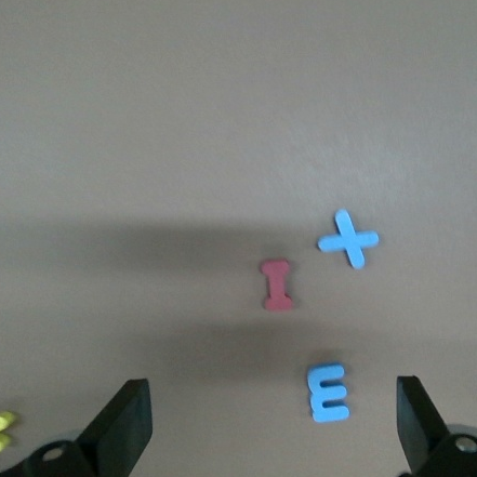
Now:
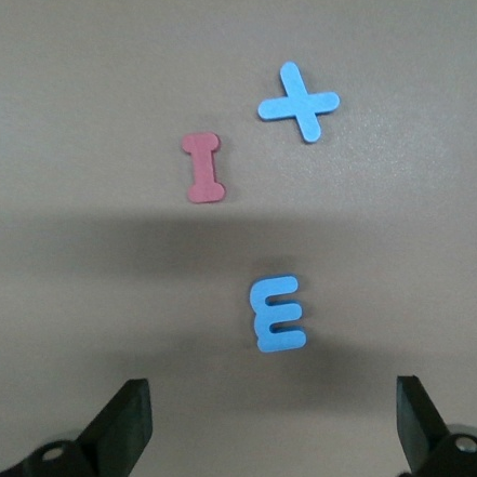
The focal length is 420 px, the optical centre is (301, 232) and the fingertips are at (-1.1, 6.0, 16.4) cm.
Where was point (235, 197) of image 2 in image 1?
[299, 306]
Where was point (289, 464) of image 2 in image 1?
out of view
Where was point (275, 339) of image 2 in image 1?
[326, 412]
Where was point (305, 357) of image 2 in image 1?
[348, 426]
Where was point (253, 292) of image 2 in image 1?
[310, 377]
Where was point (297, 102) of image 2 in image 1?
[347, 238]
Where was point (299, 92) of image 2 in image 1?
[349, 231]
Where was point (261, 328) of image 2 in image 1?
[315, 404]
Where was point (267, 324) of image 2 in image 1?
[320, 401]
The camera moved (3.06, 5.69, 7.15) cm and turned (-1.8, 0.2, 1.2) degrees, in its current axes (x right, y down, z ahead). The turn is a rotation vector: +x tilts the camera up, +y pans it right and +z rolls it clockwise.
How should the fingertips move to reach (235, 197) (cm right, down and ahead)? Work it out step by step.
Match in image 1: (299, 306)
Lens distortion: small
Without the rotation = (299, 306) rotated by (1.8, -0.2, -1.2) degrees = (299, 293)
Disparity in y = 293 - 197 = 96 px
Pixels from centre = 293 - 232 = 61 px
Depth = (focal length × move down - pixels from centre × move ahead) / disparity = (420 × 5.69 - 61 × 7.15) / 96 = (2389.8 - 436.15) / 96 = 1953.65 / 96 = 20.4 cm
Right of the camera = (x - centre x) × depth / focal length = (235 - 301) × 20.4 / 420 = -3.2 cm
Down from the camera = (y - centre y) × depth / focal length = (197 - 232) × 20.4 / 420 = -1.7 cm
From the fingertips = (right, down, depth) - fingertips = (-3.2, -1.7, 20.4) - (-1.1, 6.0, 16.4) = (-2.1, -7.7, 4.0) cm
Is that point where the fingertips would close? no
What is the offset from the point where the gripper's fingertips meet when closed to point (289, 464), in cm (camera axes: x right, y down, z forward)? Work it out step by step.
Match in image 1: out of view, so can't triangulate
Depth by eye ≈ 21.8 cm
Right of the camera ≈ -0.7 cm
Down from the camera ≈ 12.2 cm
From the fingertips = (right, down, depth) - fingertips = (-0.7, 12.2, 21.8) - (-1.1, 6.0, 16.4) = (0.4, 6.2, 5.4) cm
Is that point where the fingertips would close? no
